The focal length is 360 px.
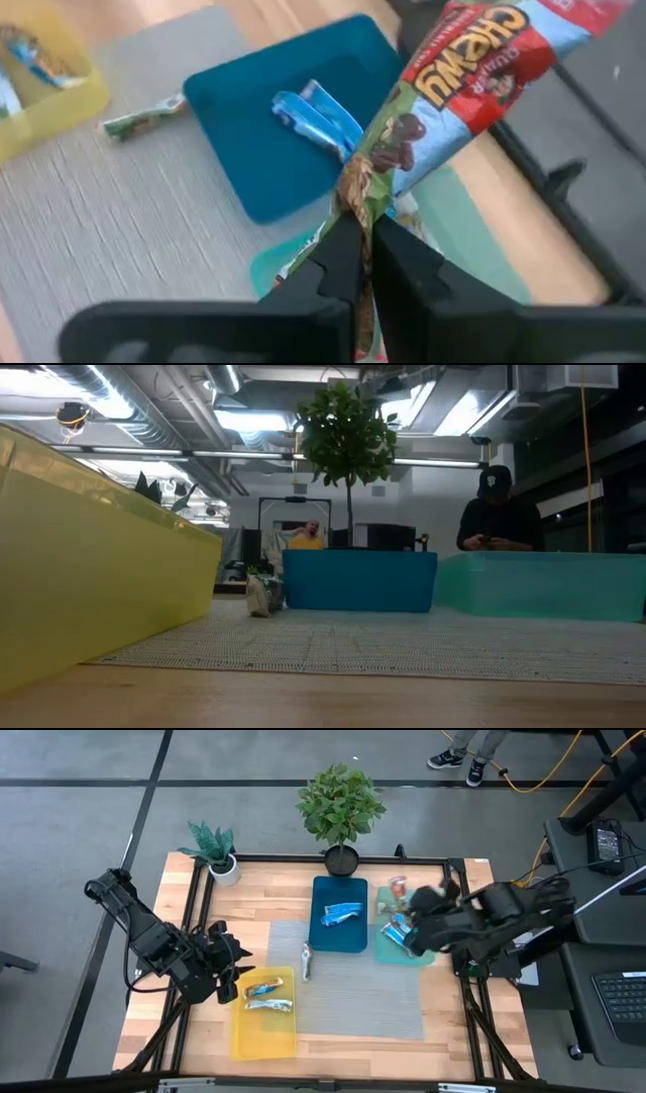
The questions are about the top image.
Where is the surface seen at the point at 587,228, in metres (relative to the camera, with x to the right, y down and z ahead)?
(0.362, 0.063, 0.488)

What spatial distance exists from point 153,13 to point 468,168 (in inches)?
19.02

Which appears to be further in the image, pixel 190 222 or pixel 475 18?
pixel 190 222

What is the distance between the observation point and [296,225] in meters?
0.435

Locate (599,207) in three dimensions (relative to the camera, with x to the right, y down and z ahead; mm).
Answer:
(392, 37, 506)

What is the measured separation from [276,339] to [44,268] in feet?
1.492

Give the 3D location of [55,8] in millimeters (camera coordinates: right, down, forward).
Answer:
(-352, -226, 465)

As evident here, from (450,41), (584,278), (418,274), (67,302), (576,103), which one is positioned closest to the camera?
(418,274)

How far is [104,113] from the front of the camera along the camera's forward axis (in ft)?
1.432

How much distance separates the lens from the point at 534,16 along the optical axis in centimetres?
8.3

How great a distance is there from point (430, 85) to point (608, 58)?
70.6 cm

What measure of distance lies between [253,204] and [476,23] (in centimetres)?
37.3

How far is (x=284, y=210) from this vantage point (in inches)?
17.27

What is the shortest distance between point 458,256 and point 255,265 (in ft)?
0.793

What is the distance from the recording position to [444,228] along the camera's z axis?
1.451 feet

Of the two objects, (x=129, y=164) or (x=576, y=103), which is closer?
(x=129, y=164)

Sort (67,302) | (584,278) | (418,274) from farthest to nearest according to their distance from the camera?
(584,278)
(67,302)
(418,274)

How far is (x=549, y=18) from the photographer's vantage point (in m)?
0.083

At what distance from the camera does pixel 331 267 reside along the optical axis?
72mm

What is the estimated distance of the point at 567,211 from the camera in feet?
1.593

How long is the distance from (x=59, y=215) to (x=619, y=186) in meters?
0.737

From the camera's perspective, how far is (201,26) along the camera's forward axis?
1.618 feet

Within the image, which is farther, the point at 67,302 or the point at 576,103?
the point at 576,103
